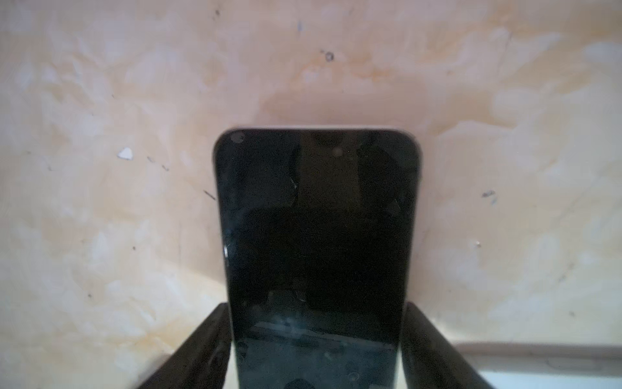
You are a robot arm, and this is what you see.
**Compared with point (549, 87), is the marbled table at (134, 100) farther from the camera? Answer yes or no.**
Yes

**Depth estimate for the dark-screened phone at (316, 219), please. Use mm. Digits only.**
77

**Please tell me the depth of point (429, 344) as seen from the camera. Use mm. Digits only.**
69

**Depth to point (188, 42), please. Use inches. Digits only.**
3.5

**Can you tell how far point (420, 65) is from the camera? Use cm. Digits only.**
7.7

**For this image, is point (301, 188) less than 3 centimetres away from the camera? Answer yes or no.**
No

